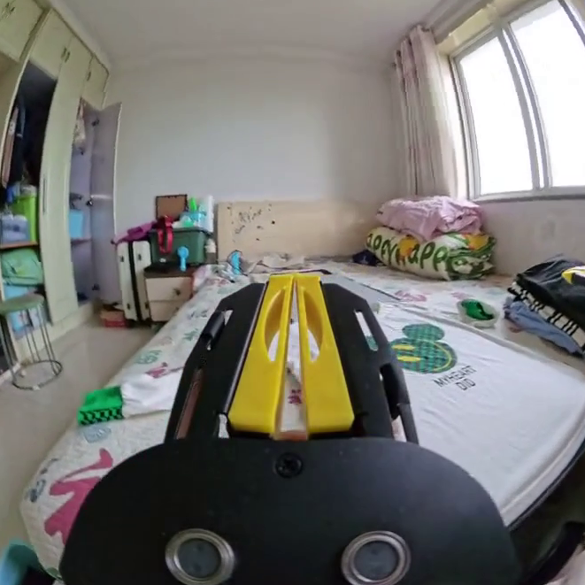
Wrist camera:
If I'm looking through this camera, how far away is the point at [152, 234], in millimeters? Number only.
2754
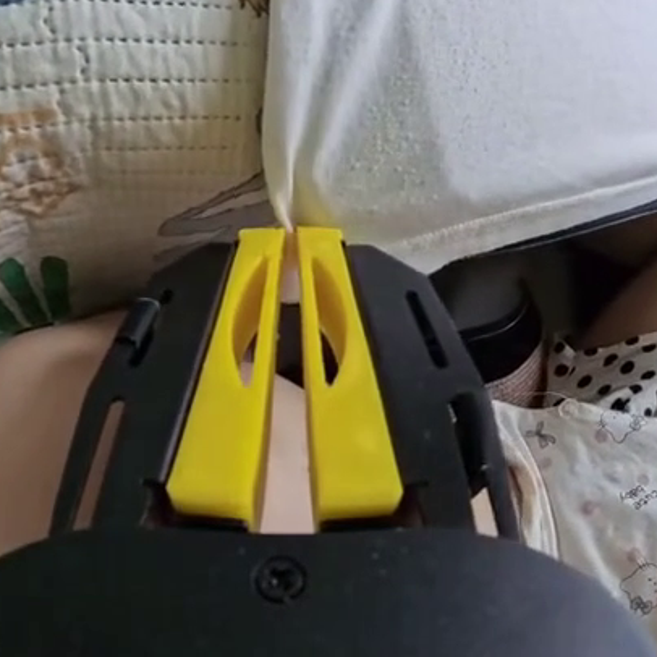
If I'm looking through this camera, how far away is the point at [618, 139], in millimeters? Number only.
379
